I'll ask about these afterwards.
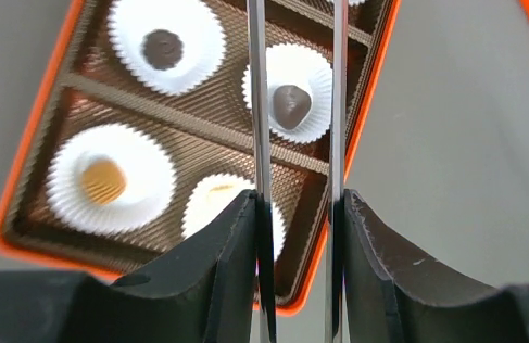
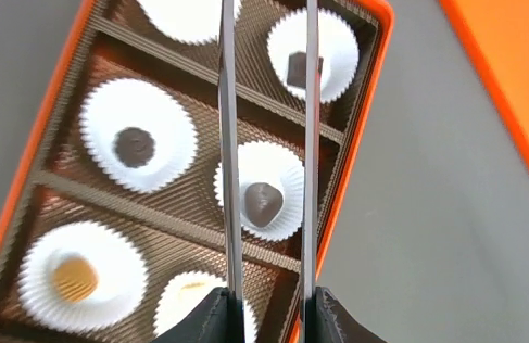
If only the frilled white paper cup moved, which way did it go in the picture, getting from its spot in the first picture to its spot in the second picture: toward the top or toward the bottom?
Toward the bottom.
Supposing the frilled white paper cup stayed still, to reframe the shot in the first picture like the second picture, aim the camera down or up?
Up.
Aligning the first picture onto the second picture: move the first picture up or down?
Down.
